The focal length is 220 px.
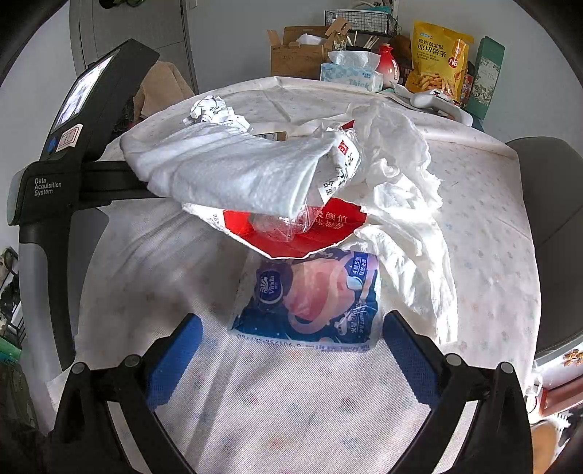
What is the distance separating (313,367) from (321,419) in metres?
0.030

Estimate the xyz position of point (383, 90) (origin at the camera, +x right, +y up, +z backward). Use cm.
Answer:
(22.8, 39.3, -41.7)

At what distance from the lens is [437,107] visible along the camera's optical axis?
0.332 metres

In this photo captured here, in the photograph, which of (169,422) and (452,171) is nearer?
(169,422)

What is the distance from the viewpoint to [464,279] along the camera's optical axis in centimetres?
12.3

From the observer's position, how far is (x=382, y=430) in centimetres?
8.3

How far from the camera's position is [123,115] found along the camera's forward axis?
15.92 inches

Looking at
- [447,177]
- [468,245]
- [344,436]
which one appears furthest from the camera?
[447,177]

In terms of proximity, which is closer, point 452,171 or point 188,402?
point 188,402

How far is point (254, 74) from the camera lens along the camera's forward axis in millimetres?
1071

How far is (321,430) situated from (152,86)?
35.29 inches

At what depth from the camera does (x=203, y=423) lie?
9.1cm

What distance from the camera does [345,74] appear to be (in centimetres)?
39.3

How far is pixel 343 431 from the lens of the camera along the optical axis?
0.086 metres

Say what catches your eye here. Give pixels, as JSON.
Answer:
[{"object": "crumpled tissue", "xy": [400, 182]}, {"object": "blue tissue wrapper", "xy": [310, 295]}]

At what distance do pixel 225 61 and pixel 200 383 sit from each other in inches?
68.01

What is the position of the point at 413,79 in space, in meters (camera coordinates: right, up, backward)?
(0.396, 0.552, -0.487)

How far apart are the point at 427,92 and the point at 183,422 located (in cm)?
62.9
